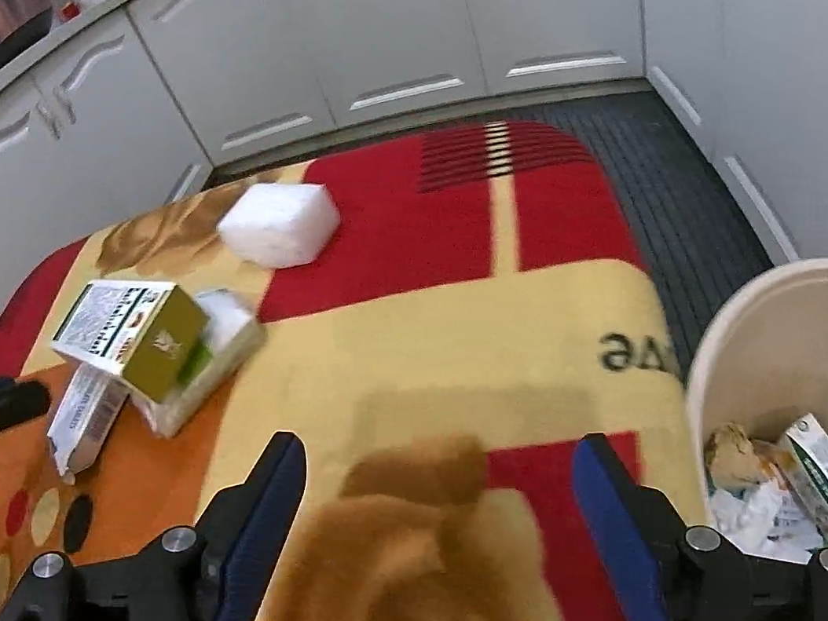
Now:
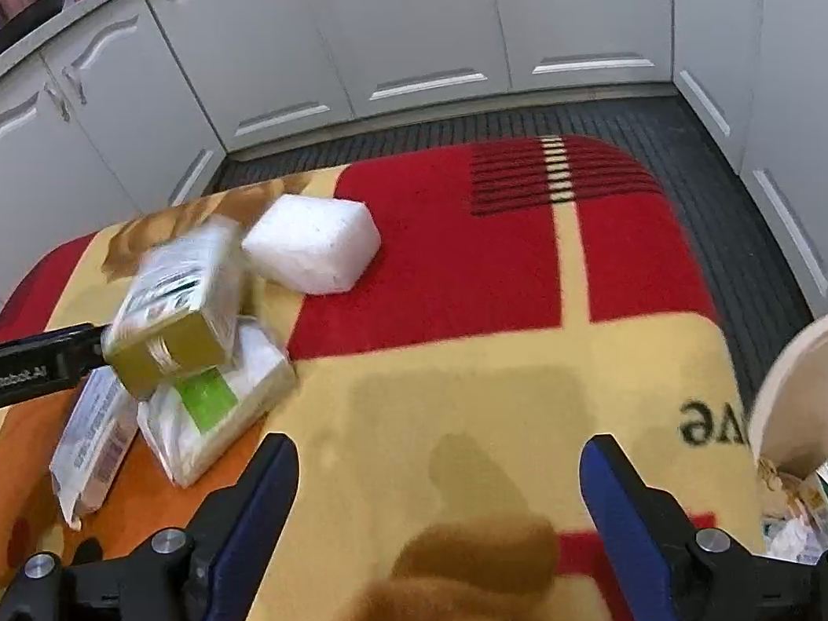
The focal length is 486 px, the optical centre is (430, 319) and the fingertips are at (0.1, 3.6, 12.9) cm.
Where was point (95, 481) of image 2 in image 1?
[88, 440]
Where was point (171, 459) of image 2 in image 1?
[156, 414]
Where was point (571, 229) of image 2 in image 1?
[506, 197]
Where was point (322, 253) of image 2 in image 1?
[286, 229]
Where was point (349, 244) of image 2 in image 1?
[309, 220]
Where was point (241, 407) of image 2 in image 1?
[216, 363]
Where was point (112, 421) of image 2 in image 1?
[104, 386]
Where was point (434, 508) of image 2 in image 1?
[377, 435]
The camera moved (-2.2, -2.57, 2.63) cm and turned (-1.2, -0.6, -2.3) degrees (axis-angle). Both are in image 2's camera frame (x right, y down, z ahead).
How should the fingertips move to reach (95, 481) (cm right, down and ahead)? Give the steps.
Match in image 1: (88, 440)
Lens distortion: too large to triangulate
Depth ≈ 18.2 cm
Right of the camera ≈ -16.1 cm
Down from the camera ≈ 7.8 cm
Offset = (right, down, depth) - fingertips = (-16.1, 7.8, 18.2) - (0.1, 3.6, 12.9) = (-16.2, 4.2, 5.3) cm
Would the fingertips close on that exact spot? no
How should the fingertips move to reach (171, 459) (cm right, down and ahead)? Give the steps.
Match in image 1: (156, 414)
Lens distortion: too large to triangulate
Depth ≈ 18.1 cm
Right of the camera ≈ -11.1 cm
Down from the camera ≈ 6.0 cm
Offset = (right, down, depth) - fingertips = (-11.1, 6.0, 18.1) - (0.1, 3.6, 12.9) = (-11.2, 2.4, 5.2) cm
Would the fingertips close on that exact spot? no
